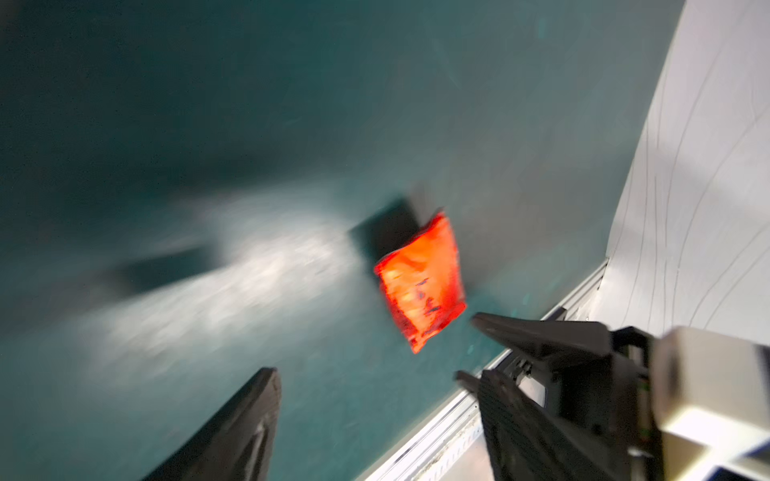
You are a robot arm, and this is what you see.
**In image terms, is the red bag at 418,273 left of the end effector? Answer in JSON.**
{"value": false}

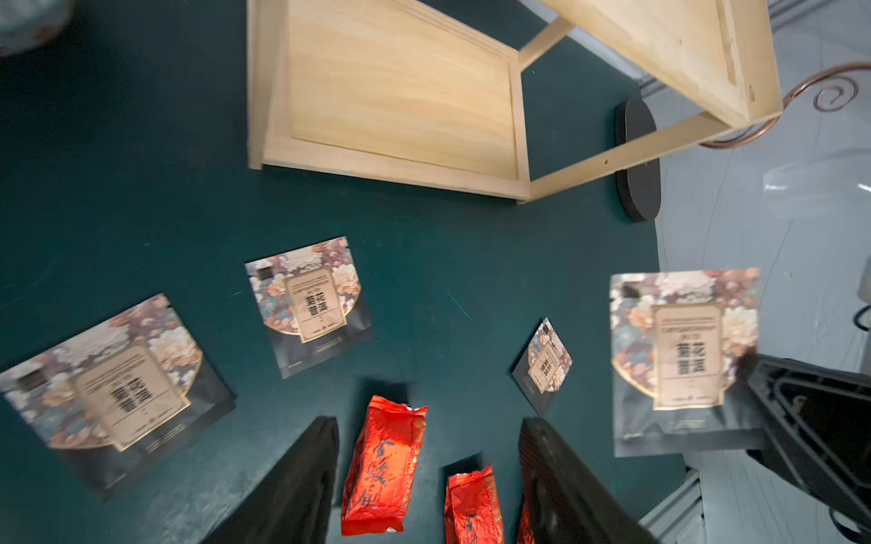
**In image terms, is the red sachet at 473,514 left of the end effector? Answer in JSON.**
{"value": false}

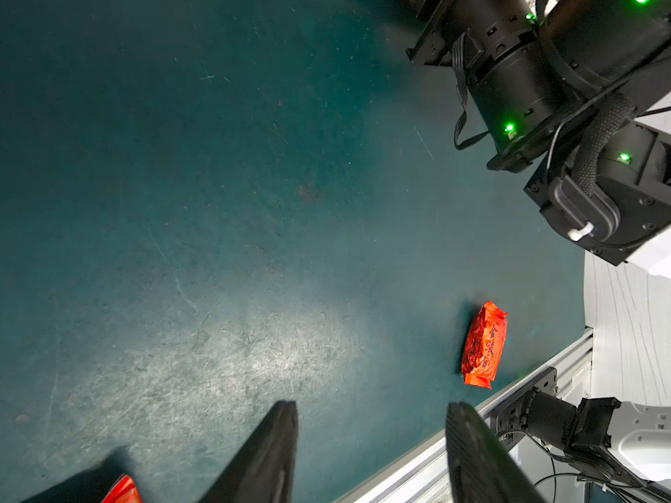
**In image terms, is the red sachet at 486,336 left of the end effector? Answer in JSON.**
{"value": false}

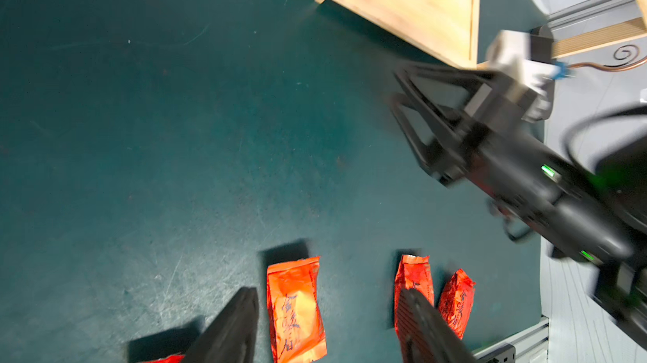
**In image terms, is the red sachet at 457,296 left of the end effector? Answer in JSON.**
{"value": false}

